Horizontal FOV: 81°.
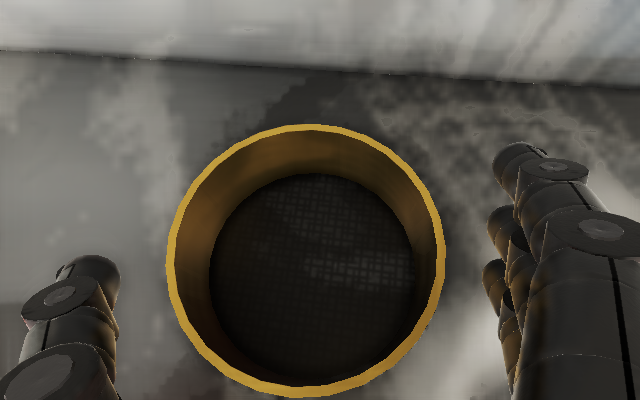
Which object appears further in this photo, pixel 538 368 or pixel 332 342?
pixel 332 342

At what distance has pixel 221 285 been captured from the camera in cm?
16.8

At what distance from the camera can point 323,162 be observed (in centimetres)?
17.6

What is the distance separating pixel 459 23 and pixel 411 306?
0.136 metres

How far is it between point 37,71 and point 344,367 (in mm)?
247

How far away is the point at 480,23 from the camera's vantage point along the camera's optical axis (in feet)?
0.589

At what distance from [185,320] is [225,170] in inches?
2.37

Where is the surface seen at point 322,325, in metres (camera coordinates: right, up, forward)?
(0.001, -0.054, 0.160)

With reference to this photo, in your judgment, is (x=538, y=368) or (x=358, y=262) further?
(x=358, y=262)

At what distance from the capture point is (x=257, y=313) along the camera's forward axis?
163mm

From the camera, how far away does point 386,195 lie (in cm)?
17.3

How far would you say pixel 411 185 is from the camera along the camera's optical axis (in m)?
0.144

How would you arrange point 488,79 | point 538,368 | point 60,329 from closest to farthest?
1. point 538,368
2. point 60,329
3. point 488,79

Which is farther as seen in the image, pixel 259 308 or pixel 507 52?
pixel 507 52

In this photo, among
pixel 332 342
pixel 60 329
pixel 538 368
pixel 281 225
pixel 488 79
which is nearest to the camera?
pixel 538 368

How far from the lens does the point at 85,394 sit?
0.077m

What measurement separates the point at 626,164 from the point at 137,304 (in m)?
0.249

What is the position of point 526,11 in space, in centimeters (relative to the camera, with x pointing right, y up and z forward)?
(9.5, 8.6, 17.1)

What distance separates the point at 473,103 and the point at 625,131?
0.078 meters

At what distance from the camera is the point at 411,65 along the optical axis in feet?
0.689

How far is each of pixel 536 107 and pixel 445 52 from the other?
0.059 metres

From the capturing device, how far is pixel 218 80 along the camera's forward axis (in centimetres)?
22.0

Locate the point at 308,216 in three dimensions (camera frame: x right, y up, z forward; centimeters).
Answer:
(-0.6, -0.8, 17.9)
